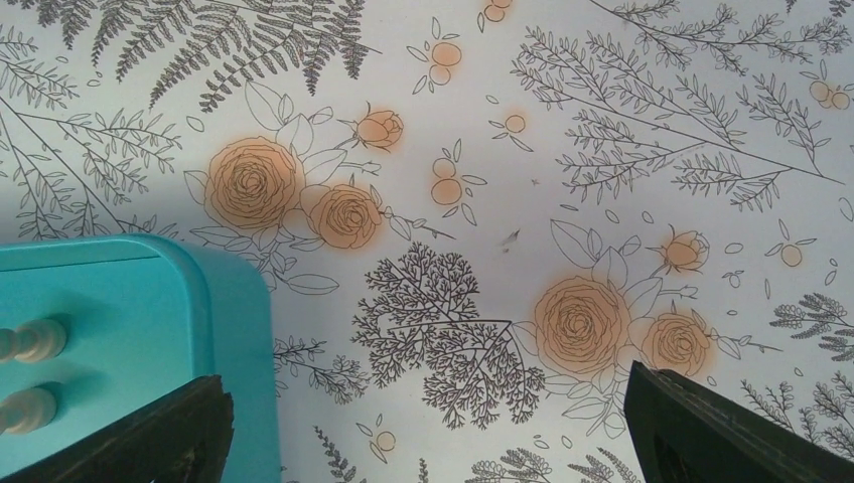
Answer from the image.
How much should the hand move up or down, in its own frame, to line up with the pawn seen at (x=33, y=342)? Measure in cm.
For the arm to point straight at the pawn seen at (x=33, y=342), its up/down shift in the gripper's own frame is 2.6 cm down.
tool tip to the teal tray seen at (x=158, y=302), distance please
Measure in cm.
The fingertips are 13.1 cm from the teal tray seen at (x=158, y=302).
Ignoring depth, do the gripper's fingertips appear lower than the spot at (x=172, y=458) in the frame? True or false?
False.
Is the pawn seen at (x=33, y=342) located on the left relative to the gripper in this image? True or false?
True.
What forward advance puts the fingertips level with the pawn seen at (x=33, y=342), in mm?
48 mm forward.
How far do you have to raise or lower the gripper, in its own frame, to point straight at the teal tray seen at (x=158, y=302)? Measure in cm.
The TCP, moving up or down in the end effector's frame to center on the teal tray seen at (x=158, y=302), needs to go 2.1 cm down.
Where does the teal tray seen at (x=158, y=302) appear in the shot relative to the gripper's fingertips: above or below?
The teal tray seen at (x=158, y=302) appears above the gripper's fingertips in the shot.
